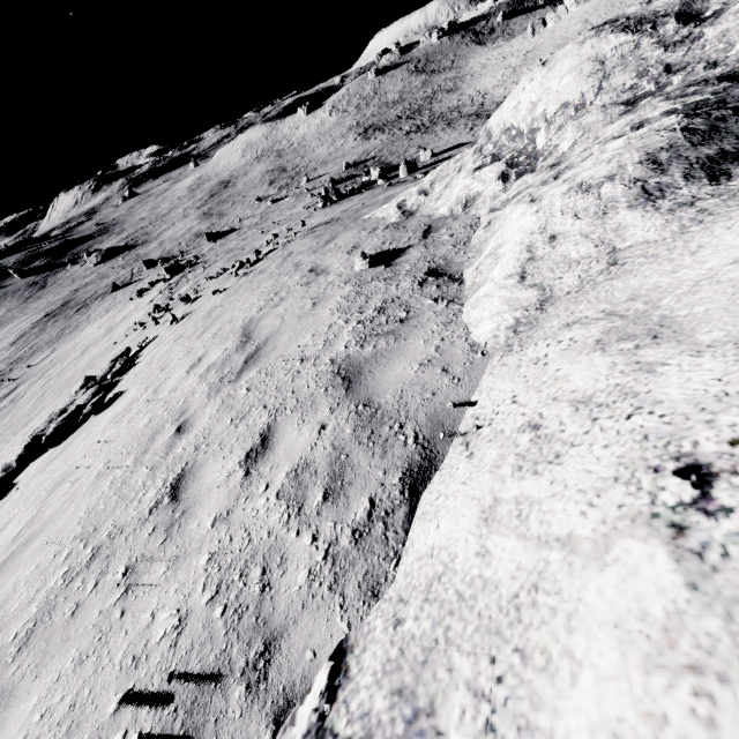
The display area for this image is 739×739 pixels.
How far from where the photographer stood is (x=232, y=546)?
283cm

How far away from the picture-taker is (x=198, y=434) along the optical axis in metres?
4.66

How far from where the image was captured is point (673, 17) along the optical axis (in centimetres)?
543

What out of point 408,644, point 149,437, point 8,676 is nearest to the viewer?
point 408,644

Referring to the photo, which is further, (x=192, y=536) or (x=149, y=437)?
(x=149, y=437)

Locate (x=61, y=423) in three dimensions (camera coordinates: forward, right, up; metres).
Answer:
(9.30, -7.74, -1.35)

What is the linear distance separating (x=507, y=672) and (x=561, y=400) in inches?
55.0

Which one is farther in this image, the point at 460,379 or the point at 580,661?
the point at 460,379

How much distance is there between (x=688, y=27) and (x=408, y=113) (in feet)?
258

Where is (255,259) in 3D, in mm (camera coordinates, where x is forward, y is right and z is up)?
(15836, -4874, 4726)

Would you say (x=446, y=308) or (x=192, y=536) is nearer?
(x=192, y=536)

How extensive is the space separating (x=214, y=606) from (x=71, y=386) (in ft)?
75.4

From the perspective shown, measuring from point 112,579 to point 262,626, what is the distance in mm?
1995

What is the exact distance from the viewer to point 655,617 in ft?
3.68

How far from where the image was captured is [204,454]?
4.18 m

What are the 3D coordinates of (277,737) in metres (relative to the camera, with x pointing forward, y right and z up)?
(1.74, -0.43, -1.73)

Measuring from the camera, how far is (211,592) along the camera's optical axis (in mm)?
2586

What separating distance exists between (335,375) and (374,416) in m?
1.02

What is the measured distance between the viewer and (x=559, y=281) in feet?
10.6

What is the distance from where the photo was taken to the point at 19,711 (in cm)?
264

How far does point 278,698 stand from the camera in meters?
1.87

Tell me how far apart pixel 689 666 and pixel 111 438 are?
770 cm

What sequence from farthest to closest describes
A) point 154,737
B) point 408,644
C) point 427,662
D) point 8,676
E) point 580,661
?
point 8,676
point 154,737
point 408,644
point 427,662
point 580,661
